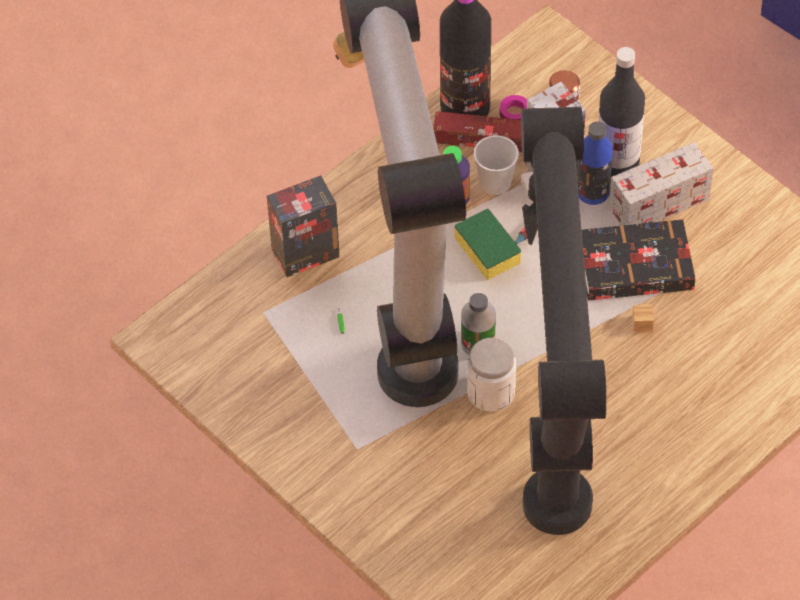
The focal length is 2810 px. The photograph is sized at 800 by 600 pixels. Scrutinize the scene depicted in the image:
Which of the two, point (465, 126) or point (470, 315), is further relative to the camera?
point (465, 126)

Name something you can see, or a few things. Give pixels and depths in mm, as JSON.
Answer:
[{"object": "box", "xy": [474, 129], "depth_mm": 4860}, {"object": "sponge", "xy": [487, 244], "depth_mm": 4721}]

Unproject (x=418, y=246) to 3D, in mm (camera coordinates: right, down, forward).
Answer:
(28, -80, 4182)

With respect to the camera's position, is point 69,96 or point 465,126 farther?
point 69,96

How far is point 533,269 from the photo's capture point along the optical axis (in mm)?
4738

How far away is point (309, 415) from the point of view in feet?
15.037

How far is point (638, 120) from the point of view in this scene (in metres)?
4.713

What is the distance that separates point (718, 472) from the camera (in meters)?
4.509

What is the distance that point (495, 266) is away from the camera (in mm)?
4705

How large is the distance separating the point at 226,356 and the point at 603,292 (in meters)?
0.636

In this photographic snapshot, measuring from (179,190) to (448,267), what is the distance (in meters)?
1.253

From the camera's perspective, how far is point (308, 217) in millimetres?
4628

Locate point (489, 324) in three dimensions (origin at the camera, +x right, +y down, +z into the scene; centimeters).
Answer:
(14.6, 4.0, 457.1)

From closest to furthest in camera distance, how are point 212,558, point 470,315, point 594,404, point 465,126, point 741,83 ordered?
point 594,404
point 470,315
point 465,126
point 212,558
point 741,83

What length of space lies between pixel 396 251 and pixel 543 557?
1.847 feet

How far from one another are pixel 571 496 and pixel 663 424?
248mm

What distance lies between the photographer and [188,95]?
6002 millimetres

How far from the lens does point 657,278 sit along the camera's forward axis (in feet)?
15.364
